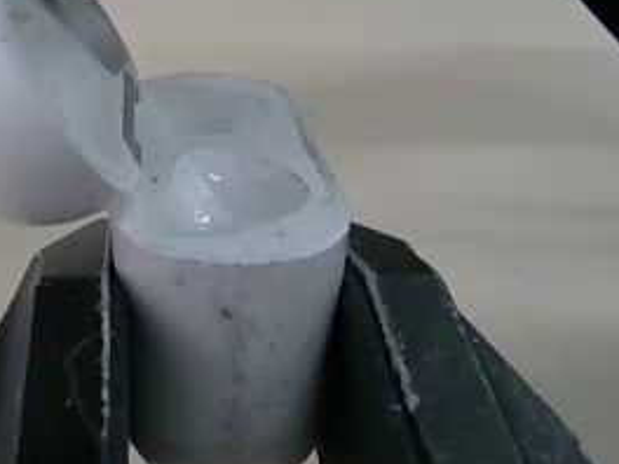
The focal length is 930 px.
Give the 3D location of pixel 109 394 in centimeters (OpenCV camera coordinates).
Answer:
(-1.4, 1.2, 6.6)

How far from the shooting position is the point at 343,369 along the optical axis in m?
0.078

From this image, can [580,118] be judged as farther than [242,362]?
Yes

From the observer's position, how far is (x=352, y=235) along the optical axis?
0.085 meters

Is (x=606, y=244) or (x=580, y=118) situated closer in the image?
(x=606, y=244)

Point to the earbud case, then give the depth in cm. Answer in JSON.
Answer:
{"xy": [221, 319], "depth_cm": 7.2}

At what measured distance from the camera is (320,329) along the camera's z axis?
0.078 meters

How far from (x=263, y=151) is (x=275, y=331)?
18 mm

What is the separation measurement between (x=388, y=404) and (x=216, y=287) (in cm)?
1.5

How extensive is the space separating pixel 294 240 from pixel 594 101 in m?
0.316

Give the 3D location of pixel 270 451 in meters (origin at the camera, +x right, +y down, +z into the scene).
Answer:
(-0.004, 0.019, 0.081)

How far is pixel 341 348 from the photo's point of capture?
0.079 meters

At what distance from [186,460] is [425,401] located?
2.4 centimetres

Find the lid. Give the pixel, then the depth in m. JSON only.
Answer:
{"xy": [10, 99], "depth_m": 0.067}

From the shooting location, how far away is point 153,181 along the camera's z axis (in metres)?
0.078

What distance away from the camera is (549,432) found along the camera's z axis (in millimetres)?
69

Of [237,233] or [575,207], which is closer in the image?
[237,233]

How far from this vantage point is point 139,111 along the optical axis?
8.7 centimetres

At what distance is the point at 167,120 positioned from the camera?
0.087 m
